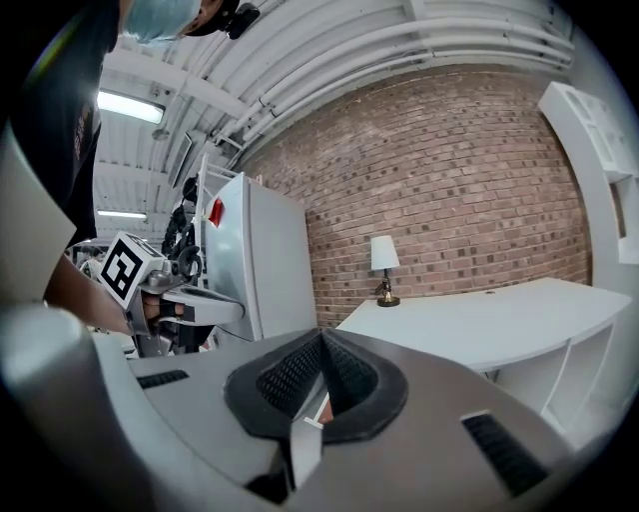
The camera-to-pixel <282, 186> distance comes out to 1.42 m.
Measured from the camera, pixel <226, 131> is 1.34 m away.
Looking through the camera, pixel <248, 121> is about 1.20 m away.
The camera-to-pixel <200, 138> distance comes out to 1.36 m.
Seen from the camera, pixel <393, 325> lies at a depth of 0.55 m.
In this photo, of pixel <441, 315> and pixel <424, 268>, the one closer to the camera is pixel <441, 315>.
